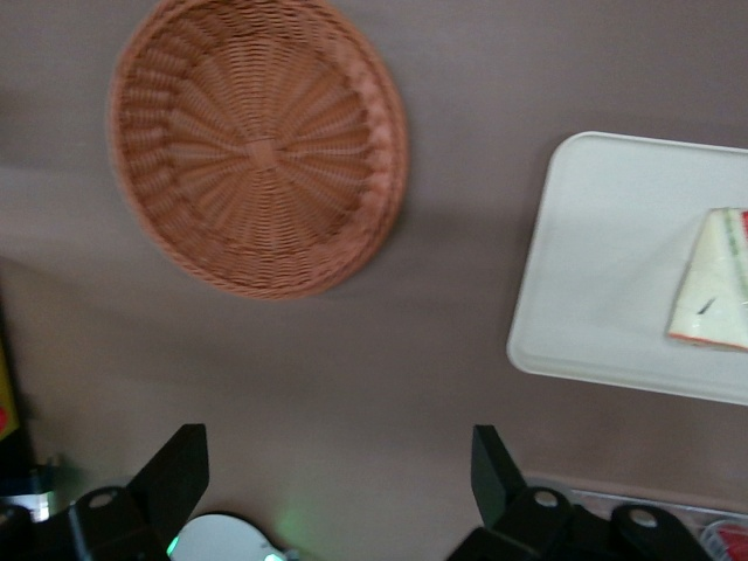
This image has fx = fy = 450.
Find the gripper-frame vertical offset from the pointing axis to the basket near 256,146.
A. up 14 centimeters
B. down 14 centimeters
A. up 14 centimeters
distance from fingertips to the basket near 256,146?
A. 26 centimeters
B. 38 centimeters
B. 38 centimeters
